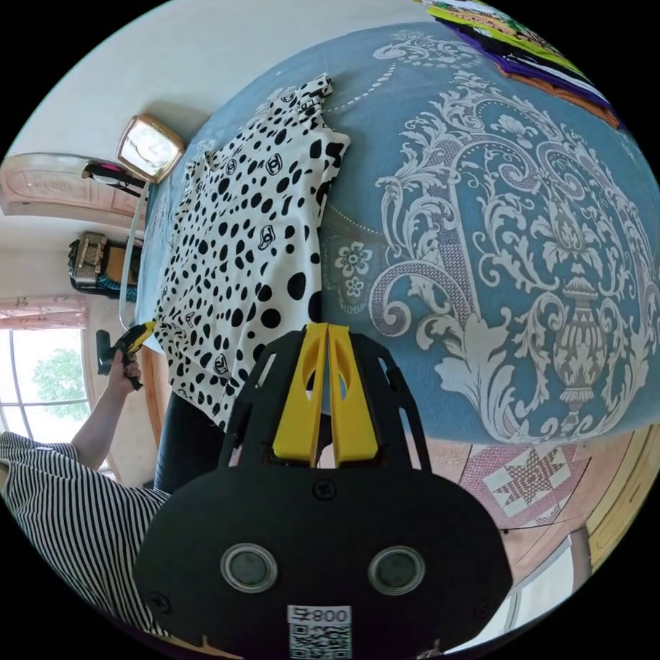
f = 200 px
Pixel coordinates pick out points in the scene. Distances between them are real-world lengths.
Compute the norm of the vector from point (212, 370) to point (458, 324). Roughly 39.3 cm.
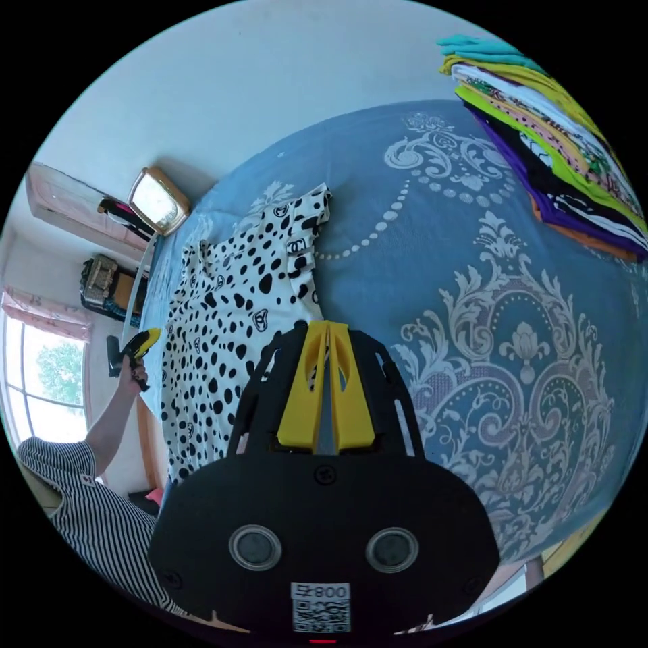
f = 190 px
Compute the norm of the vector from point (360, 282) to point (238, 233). Roughly 38.5 cm.
